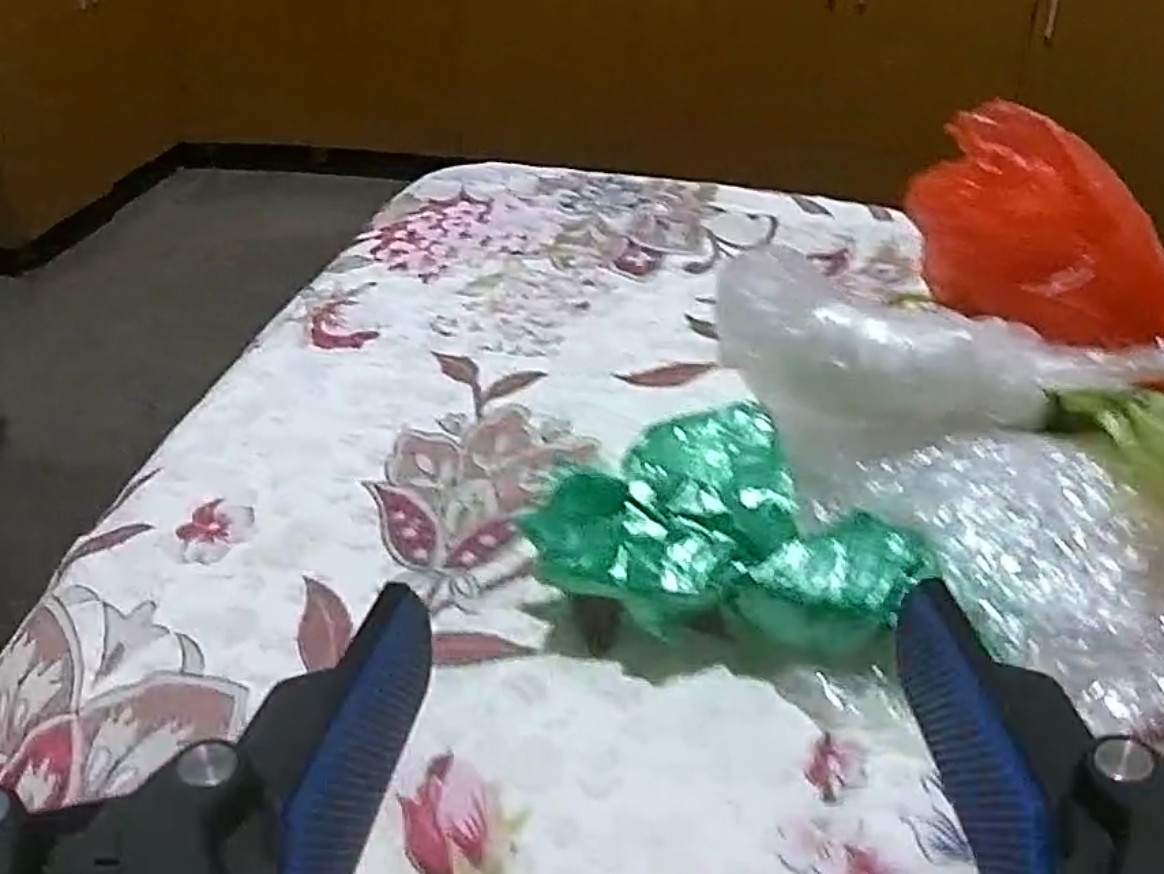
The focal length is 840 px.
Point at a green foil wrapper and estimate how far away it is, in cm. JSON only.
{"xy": [698, 531], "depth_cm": 21.0}
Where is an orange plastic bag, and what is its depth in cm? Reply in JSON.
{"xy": [1031, 228], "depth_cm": 26.6}
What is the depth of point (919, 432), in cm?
23.5
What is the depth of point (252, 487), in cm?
25.2
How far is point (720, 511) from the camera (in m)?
0.21
